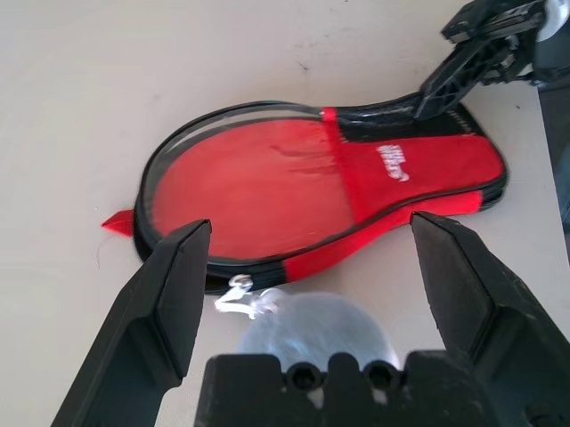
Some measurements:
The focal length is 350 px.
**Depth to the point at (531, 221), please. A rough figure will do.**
25cm

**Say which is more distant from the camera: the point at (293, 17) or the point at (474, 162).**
The point at (293, 17)

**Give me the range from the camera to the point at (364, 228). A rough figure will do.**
24cm

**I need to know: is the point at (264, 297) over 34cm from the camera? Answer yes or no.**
No

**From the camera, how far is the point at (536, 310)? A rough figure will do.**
7cm

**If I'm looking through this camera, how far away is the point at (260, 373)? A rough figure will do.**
6cm

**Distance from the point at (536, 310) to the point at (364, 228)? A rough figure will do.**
17cm

